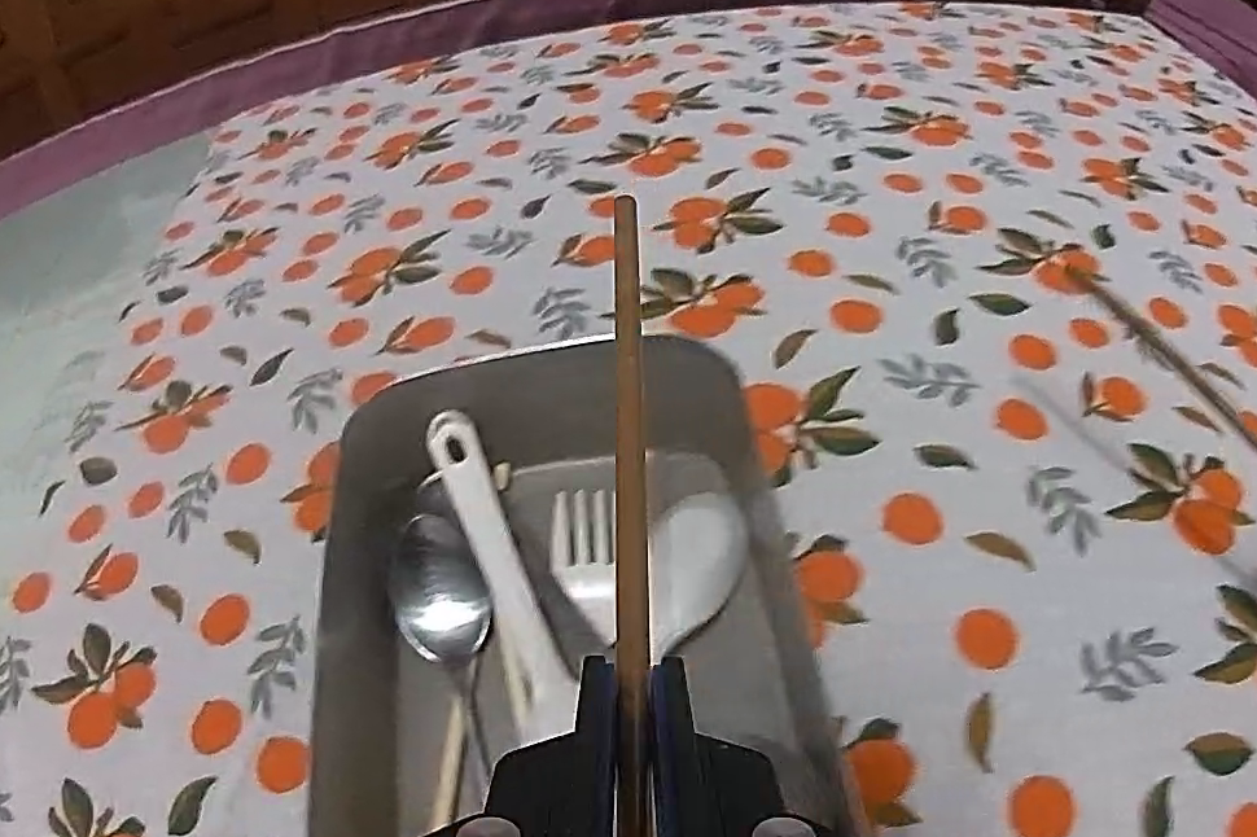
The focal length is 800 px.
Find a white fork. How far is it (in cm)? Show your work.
Location: (581, 522)
Edge pixels: (582, 491), (584, 614)
Span in the image = sqrt((584 - 582)^2 + (614 - 491)^2) = 123 px
Actual span ≈ 3.9 cm
Distance = focal length * actual span / span in the image = 800 * 3.9 / 123 = 25.4 cm
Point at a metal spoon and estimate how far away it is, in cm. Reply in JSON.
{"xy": [437, 587], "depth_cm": 23.2}
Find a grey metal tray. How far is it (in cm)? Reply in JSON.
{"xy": [538, 406], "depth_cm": 26.2}
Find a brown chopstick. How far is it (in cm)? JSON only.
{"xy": [631, 429], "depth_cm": 15.4}
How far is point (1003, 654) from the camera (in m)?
0.22
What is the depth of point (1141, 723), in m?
0.20
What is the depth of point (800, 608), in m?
0.23
